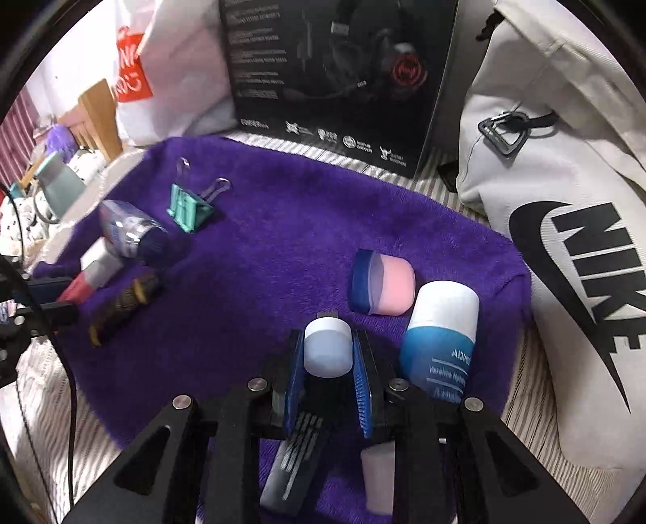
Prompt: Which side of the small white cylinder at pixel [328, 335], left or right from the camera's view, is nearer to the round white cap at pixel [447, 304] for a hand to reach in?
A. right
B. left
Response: A

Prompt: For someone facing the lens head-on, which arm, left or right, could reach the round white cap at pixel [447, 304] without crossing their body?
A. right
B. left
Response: B

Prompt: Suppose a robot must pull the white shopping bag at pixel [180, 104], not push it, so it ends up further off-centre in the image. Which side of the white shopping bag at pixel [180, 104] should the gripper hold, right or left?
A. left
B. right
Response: A

